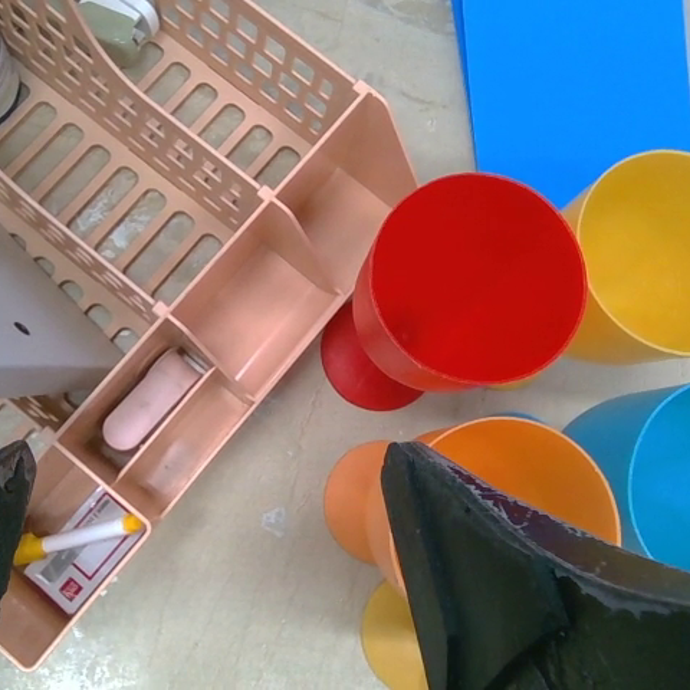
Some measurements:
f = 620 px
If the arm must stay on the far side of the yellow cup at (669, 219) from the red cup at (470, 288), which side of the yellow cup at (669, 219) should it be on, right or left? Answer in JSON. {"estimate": "right"}
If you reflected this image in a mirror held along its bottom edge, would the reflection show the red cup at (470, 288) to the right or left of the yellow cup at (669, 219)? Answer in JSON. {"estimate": "left"}
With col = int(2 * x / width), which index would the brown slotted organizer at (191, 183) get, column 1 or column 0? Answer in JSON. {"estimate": "column 0"}
